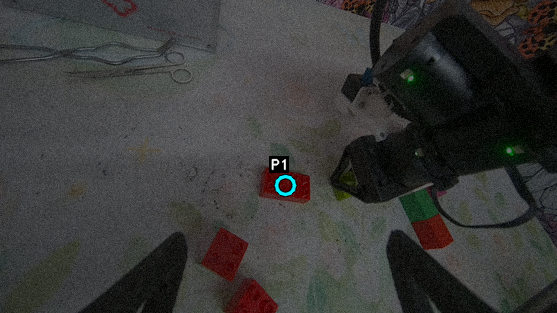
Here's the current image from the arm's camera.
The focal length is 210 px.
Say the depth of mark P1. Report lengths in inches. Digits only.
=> 10.3
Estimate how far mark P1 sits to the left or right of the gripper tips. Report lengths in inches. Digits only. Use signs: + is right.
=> -0.2
